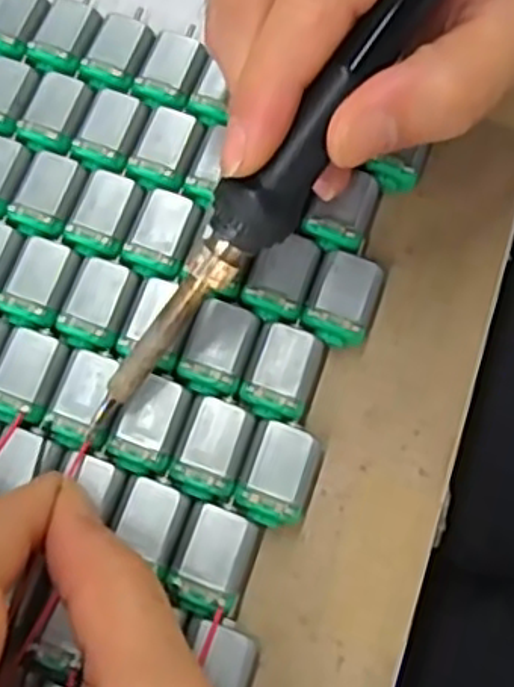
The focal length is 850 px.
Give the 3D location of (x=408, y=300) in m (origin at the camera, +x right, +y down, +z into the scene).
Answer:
(0.047, -0.014, 0.268)

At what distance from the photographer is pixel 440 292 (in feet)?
0.882

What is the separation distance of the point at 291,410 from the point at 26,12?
157 mm

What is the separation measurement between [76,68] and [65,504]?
13.9cm

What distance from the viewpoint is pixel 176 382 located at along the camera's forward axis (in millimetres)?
248

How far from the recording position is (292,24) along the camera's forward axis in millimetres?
193

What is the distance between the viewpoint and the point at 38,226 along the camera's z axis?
257mm

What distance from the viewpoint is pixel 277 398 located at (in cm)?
24.6

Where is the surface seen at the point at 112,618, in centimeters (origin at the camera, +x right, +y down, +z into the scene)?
(-3.2, 5.9, 19.8)

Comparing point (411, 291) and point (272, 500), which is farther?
point (411, 291)

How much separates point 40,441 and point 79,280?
0.155 feet

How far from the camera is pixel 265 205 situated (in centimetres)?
21.0

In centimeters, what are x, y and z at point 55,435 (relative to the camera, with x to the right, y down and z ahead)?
(-5.7, 2.5, 24.4)

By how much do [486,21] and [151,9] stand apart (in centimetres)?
13.3

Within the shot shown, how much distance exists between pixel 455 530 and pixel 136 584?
21.0 centimetres

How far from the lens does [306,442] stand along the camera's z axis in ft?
0.803

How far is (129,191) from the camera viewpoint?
259 mm

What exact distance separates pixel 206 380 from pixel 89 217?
0.203 ft

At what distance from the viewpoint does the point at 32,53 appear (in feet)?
0.885
